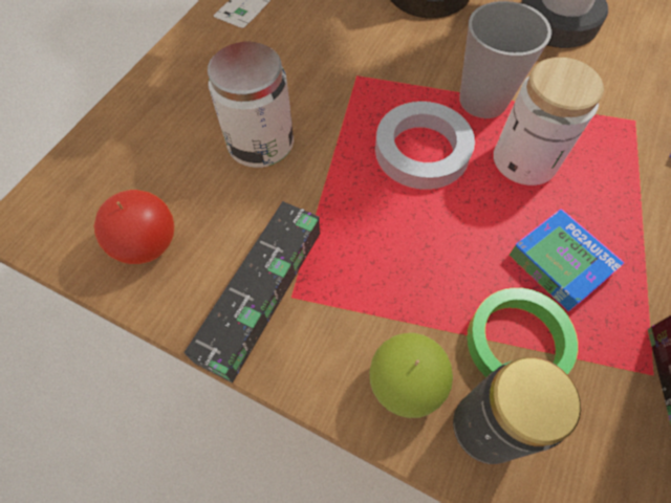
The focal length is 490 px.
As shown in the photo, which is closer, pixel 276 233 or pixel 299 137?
pixel 276 233

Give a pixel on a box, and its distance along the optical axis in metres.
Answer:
(254, 292), 0.476 metres

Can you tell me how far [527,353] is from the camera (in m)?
0.486

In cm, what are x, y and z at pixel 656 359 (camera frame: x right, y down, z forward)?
(31.3, 10.6, 47.8)

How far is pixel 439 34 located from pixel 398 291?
0.411 metres

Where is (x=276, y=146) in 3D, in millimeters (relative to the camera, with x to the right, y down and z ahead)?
(-68, -122, 567)

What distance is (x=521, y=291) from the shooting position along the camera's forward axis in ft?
1.610

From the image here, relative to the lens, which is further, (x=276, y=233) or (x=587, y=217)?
(x=587, y=217)

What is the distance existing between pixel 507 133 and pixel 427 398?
1.016ft

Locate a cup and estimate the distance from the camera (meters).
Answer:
[497, 68], 0.548 meters

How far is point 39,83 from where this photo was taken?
1.552 metres

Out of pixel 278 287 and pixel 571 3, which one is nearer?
pixel 278 287

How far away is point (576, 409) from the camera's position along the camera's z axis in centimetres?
33.3

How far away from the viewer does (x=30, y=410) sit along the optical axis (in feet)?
3.554

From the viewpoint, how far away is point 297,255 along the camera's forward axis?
499 millimetres

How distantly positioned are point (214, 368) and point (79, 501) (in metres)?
0.802

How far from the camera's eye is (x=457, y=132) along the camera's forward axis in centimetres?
58.8

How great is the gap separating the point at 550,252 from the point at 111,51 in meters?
1.609

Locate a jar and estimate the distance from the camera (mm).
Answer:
(547, 119), 486 mm

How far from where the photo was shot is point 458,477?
43.5cm
